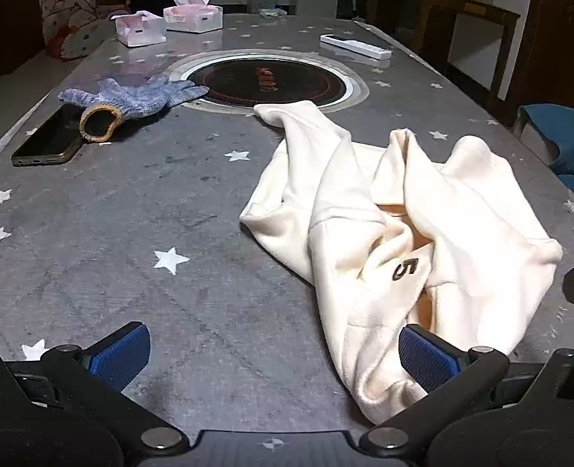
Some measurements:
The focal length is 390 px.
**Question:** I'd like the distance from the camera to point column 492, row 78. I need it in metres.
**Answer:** Looks like 2.321 metres.

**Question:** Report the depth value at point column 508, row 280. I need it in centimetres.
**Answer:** The depth is 22.5 centimetres.

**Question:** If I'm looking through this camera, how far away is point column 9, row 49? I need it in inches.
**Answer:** 105.0 inches, roughly.

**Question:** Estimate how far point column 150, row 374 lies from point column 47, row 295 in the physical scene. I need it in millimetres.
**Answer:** Close to 97 millimetres.

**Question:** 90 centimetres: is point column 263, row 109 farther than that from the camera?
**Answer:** no

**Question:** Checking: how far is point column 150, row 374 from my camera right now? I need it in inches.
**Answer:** Maybe 7.5 inches.

